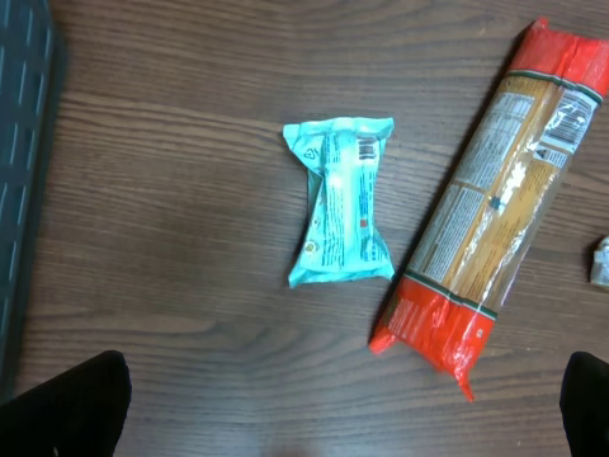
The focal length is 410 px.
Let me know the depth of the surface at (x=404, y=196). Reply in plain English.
About 336mm from the camera.

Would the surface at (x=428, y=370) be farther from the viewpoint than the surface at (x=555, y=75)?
yes

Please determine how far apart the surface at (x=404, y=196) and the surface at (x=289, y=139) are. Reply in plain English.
It's about 104mm.

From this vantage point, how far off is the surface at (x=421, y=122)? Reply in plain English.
Maybe 336mm.

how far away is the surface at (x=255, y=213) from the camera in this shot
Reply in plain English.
Depth: 333mm.

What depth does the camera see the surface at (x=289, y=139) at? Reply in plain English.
Roughly 314mm from the viewpoint.

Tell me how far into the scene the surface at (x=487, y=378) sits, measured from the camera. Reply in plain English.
I'd estimate 342mm.

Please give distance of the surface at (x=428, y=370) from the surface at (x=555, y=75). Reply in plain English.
Close to 253mm.

